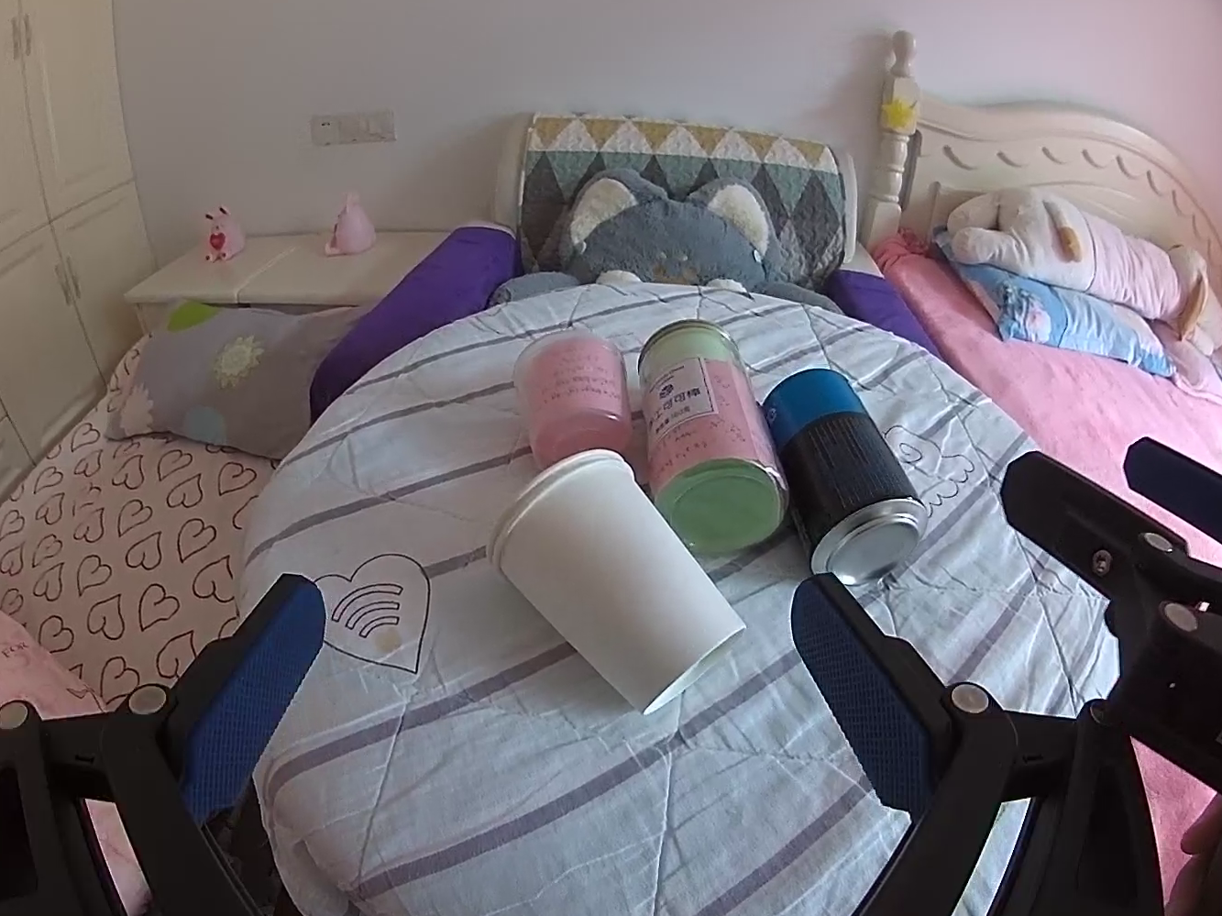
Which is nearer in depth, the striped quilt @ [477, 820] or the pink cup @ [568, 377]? The striped quilt, it seems.
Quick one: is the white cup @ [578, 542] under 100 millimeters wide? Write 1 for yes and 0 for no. 1
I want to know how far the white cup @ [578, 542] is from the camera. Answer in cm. 20.3 centimeters from the camera.
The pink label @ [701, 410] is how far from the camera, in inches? The depth is 10.4 inches.
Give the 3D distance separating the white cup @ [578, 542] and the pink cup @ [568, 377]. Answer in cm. They're about 11.9 centimeters apart.
